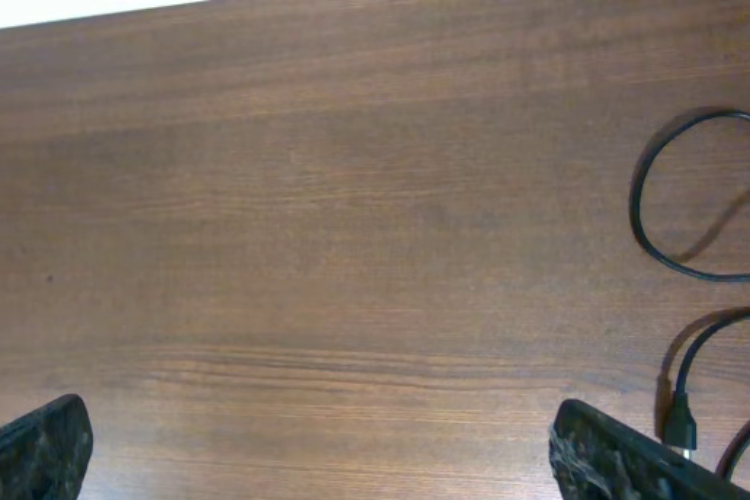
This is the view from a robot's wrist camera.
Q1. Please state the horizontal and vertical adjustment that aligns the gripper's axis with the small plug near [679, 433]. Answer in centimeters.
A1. right: 28.0 centimeters and down: 20.6 centimeters

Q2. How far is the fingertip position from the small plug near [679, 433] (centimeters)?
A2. approx. 40.6 centimeters

